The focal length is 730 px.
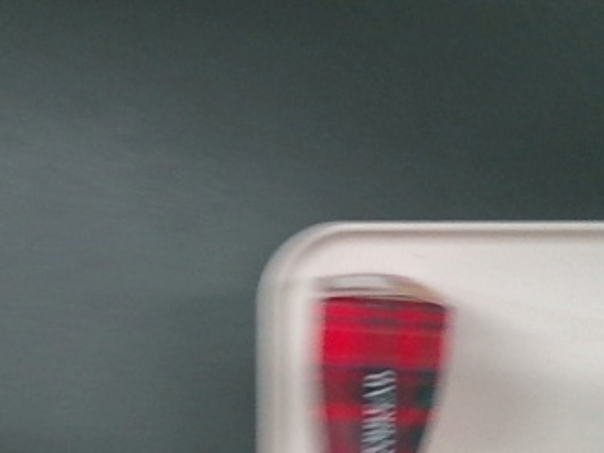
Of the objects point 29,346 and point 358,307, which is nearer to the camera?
point 358,307

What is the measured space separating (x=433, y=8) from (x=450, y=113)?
45 mm

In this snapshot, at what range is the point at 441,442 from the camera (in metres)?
0.311

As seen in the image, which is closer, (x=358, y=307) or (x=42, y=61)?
(x=358, y=307)

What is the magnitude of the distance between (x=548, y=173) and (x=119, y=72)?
188mm

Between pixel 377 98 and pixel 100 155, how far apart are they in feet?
0.401

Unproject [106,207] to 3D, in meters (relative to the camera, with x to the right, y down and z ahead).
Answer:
(-0.087, -0.008, 0.320)

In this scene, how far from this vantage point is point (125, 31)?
325mm

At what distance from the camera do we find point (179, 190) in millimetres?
321

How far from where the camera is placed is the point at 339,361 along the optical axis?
0.236 meters

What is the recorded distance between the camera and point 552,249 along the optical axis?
317 millimetres

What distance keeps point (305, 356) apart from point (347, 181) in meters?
0.077

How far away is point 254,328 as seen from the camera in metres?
0.317

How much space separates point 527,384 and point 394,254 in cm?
7.8

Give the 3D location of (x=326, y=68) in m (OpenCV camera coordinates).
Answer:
(0.009, -0.066, 0.324)

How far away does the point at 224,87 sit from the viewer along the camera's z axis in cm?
32.4

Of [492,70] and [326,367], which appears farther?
[492,70]

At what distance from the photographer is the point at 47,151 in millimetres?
322

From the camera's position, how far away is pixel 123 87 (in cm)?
32.4

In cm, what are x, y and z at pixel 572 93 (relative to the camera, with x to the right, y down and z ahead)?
(11.1, -5.4, 32.4)

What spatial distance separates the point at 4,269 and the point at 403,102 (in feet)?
0.623
